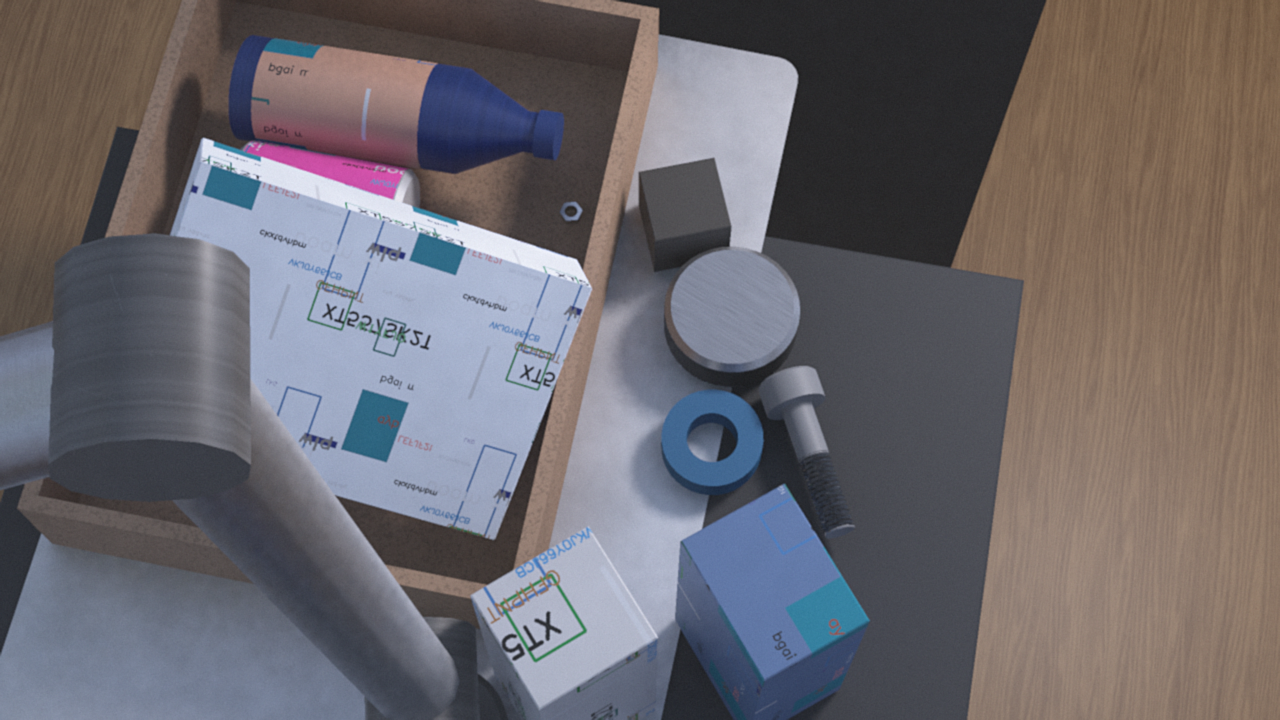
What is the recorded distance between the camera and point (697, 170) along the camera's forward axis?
1.29 metres

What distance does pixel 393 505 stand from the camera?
1171 mm

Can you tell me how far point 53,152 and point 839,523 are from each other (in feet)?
4.72

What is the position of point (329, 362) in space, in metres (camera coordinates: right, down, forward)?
(-0.172, 0.001, 1.136)

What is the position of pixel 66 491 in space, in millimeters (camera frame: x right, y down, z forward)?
(-347, 79, 1236)

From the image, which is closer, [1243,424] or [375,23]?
[375,23]

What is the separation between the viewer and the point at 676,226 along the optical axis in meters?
1.28

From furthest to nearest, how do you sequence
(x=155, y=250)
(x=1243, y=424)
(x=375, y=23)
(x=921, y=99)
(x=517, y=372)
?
(x=1243, y=424), (x=921, y=99), (x=375, y=23), (x=517, y=372), (x=155, y=250)

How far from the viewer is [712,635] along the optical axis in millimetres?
1135

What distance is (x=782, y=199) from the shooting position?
2.00 meters

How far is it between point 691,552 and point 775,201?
3.189ft

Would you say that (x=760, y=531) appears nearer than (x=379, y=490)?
Yes

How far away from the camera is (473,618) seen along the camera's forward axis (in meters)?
1.21

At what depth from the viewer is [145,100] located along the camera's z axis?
7.881ft

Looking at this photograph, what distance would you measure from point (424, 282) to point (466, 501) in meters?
0.13

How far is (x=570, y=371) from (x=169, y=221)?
30.4 centimetres

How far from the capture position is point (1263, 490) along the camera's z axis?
2232mm
